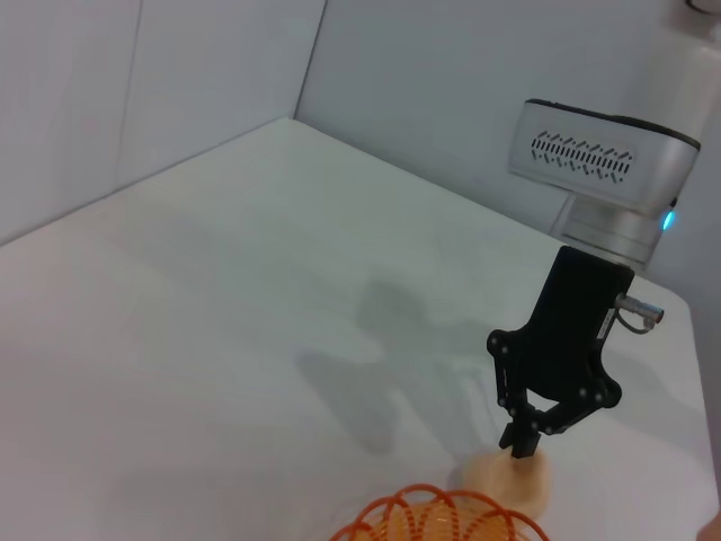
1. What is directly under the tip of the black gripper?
a pale tan, rounded item
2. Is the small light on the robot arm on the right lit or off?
The small light is lit.
3. How far away does the spot at pixel column 417, row 296 sit from the point where this was shot? (Unit: cm) Tell me briefly.
Estimated at 66.3 cm.
4. Say the depth of the spot at pixel column 411, row 212. (Unit: cm) Answer in a sentence.
It's about 82.0 cm away.
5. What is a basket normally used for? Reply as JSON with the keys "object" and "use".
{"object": "basket", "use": "holding or carrying items"}
6. How far away from the viewer does the spot at pixel column 507, row 479 sit? (Unit: cm) Tell me briefly.
Estimated at 46.1 cm.
